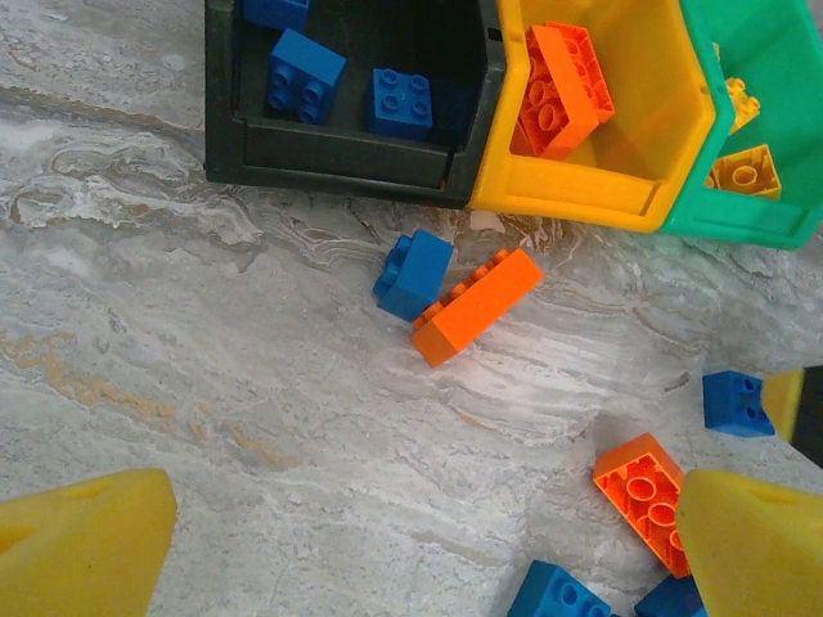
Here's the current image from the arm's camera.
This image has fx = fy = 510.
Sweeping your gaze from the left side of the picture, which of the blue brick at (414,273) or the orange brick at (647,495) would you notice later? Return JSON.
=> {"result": "the orange brick"}
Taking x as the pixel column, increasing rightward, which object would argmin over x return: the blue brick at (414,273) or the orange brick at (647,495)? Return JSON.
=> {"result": "the blue brick"}
